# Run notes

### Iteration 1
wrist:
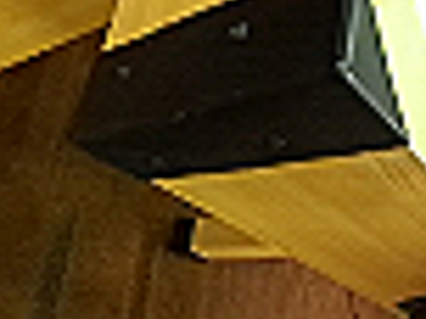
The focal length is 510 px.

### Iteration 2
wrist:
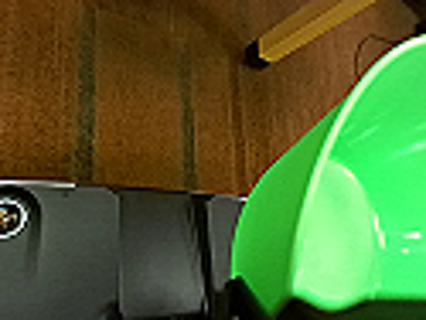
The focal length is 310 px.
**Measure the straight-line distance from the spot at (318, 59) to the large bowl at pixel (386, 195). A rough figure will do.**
153 centimeters

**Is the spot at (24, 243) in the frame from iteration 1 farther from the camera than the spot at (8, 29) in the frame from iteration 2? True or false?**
True

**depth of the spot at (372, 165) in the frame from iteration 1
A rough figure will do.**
20 centimeters

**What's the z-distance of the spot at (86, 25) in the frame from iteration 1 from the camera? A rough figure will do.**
48 centimeters

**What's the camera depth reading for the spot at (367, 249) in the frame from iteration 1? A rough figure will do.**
32 centimeters

